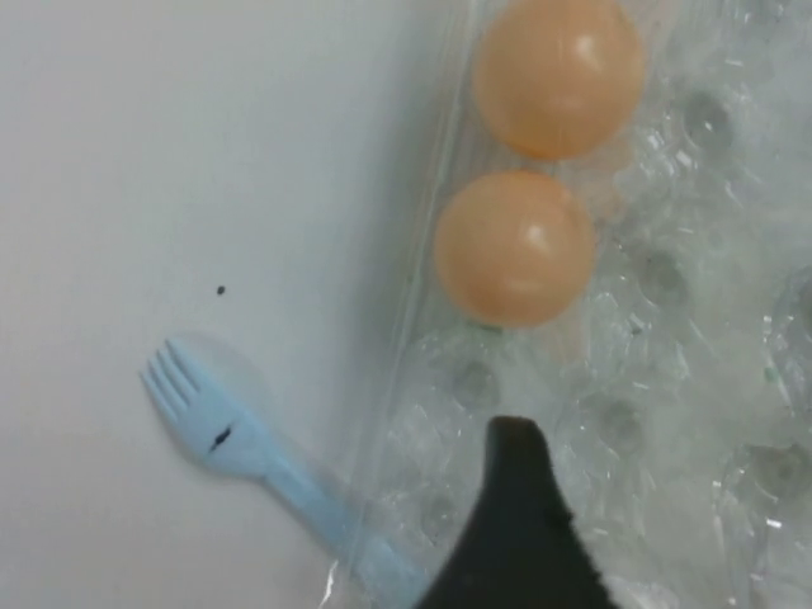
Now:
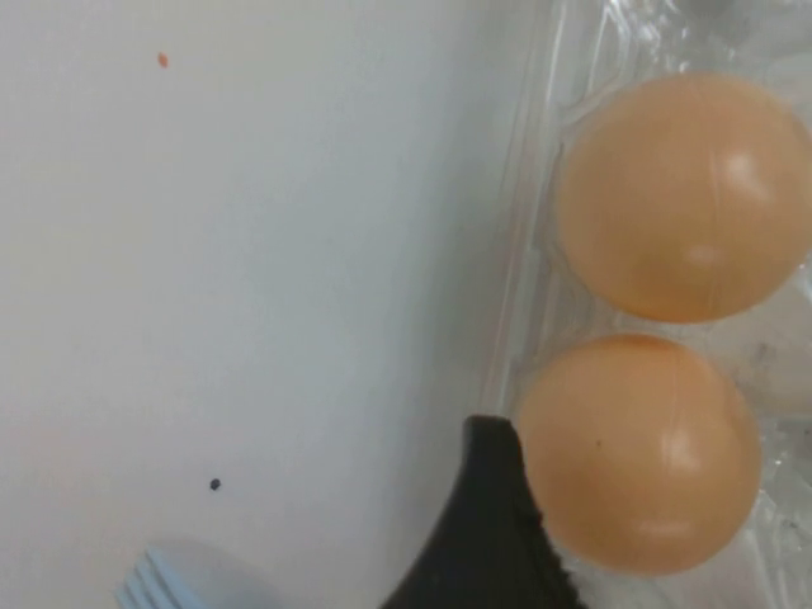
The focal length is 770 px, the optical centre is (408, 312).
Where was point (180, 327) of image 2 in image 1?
[200, 167]
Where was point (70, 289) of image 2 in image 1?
[115, 132]
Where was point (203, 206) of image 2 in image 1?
[223, 71]
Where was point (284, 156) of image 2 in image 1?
[289, 36]
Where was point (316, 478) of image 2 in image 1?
[299, 289]
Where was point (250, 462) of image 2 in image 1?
[249, 274]
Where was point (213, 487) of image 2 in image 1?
[219, 292]
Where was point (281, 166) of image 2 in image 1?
[285, 44]
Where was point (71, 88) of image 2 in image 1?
out of view
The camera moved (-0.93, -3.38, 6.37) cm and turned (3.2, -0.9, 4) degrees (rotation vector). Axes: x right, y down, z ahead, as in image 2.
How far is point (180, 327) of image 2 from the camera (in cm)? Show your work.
Match in image 1: (200, 167)
Lens distortion: small
Corrected for the turn = (200, 167) rotated by (-3.2, 0.9, -4) degrees = (207, 226)
Parallax in y = 226 - 327 = -101 px
Pixels from centre = 226 - 312 = -86 px
Depth = (focal length * move down - pixels from centre * move ahead) / parallax = (770 * (-3.38) - (-86) * 6.37) / (-101) = (-2602.6 - (-547.82)) / (-101) = -2054.78 / (-101) = 20.3 cm
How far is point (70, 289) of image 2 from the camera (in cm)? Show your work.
Match in image 1: (115, 132)
Lens distortion: small
Corrected for the turn = (115, 132) rotated by (-3.2, 0.9, -4) degrees = (122, 198)
Parallax in y = 198 - 289 = -91 px
Pixels from centre = 198 - 312 = -114 px
Depth = (focal length * move down - pixels from centre * move ahead) / parallax = (770 * (-3.38) - (-114) * 6.37) / (-91) = (-2602.6 - (-726.18)) / (-91) = -1876.42 / (-91) = 20.6 cm
